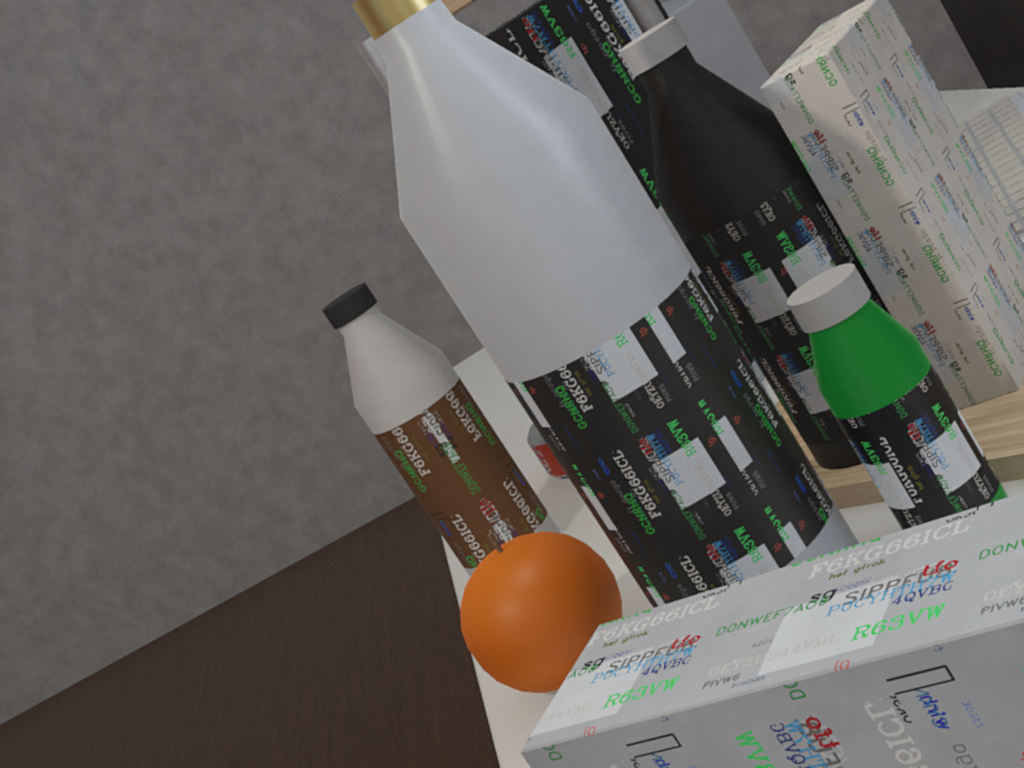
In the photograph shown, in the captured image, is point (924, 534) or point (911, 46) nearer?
point (924, 534)

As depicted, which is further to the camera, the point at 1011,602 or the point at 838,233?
the point at 838,233

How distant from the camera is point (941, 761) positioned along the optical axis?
1.478 feet

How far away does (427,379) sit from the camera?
87.6 cm

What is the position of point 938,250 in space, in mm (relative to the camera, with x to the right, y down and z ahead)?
(189, -59, 676)

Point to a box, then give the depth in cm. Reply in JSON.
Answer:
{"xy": [908, 196], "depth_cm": 67.0}

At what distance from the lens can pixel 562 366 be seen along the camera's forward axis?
22.89 inches

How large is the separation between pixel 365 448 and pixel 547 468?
3441 millimetres

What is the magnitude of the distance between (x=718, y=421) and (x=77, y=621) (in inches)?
175.84

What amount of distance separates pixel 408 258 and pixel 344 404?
0.482m

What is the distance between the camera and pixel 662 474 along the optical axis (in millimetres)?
589

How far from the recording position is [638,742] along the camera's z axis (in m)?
0.498

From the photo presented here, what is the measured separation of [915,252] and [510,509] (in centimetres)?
30.9

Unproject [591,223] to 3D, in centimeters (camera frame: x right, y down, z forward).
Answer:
(3.0, -6.0, 56.9)

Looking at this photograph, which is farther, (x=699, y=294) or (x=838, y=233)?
(x=838, y=233)

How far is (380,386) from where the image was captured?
87.4 centimetres

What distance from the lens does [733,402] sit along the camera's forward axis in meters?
0.594

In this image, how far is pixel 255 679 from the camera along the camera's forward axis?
12.345 feet
